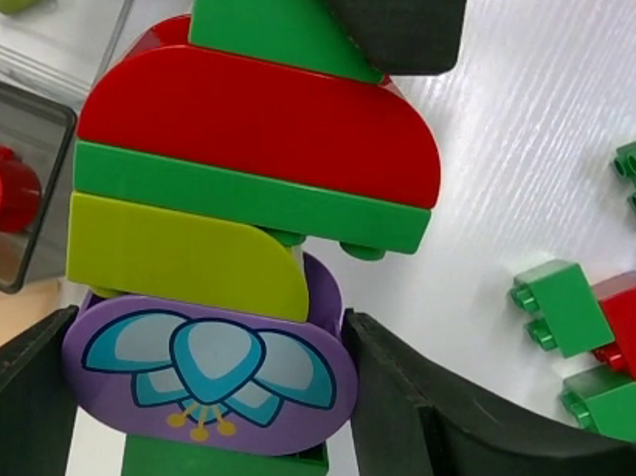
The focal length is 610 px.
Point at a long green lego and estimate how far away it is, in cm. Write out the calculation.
Location: (287, 208)
Edge pixels: (73, 168), (421, 239)
Size in pixels = sqrt((421 - 73)^2 + (239 - 168)^2) = 355 px
Actual size ≈ 6.3 cm
Distance = focal length * actual size / size in pixels = 610 * 6.3 / 355 = 10.8 cm
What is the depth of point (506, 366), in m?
0.260
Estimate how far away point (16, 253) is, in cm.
29.5
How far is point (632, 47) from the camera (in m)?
0.243
